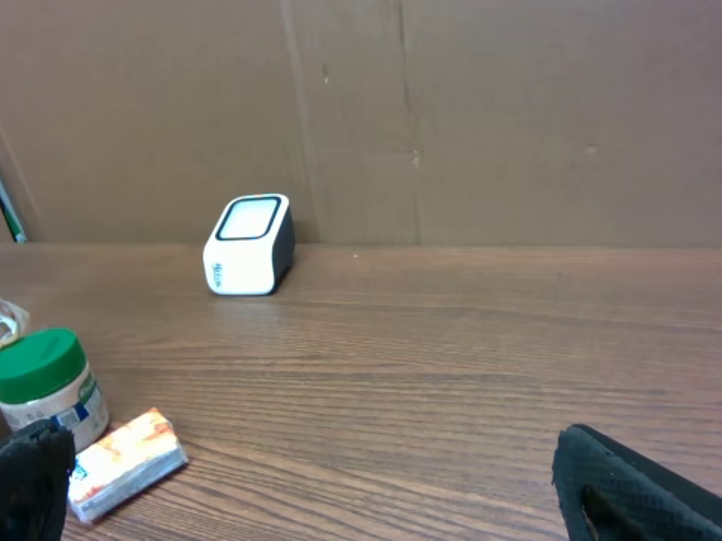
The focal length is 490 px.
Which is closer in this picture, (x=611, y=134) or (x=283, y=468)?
(x=283, y=468)

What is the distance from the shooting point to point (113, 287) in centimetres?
64.9

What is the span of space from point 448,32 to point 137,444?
0.49 meters

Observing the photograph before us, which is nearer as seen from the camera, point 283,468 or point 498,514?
point 498,514

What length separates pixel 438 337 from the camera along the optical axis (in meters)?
0.46

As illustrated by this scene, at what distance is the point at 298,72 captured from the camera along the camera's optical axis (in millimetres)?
602

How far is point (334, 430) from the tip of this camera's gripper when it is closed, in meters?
0.28

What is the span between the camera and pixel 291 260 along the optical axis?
2.088 feet

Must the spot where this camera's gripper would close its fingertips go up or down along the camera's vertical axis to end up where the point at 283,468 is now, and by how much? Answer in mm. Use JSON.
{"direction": "down", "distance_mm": 102}

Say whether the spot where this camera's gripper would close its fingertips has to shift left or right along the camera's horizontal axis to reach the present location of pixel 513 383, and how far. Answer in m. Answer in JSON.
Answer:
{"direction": "right", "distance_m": 0.124}

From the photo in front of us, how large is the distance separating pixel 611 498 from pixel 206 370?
414mm

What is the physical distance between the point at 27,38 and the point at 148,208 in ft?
1.06

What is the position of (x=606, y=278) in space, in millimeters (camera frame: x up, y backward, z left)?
(-8, -516, -249)

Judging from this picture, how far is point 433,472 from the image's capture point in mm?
318

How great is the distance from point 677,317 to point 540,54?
0.934 feet

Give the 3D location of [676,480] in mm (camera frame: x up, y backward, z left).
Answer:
(-30, -74, -45)

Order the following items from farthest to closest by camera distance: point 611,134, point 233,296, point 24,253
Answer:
point 24,253
point 233,296
point 611,134

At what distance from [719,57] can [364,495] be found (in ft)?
1.62

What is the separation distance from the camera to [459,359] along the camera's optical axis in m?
0.42

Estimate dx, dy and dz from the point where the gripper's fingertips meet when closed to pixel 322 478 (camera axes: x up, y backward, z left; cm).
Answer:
(-10.4, -22.8, 1.8)

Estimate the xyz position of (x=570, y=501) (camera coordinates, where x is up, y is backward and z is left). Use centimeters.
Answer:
(-4.3, -9.4, -3.9)

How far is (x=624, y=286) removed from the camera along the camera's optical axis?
0.50m

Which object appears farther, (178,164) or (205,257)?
(178,164)

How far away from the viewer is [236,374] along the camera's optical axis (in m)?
0.44

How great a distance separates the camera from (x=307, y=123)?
2.070 feet

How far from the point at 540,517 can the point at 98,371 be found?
0.41 metres

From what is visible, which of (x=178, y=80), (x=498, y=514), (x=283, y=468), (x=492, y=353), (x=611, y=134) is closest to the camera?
(x=498, y=514)
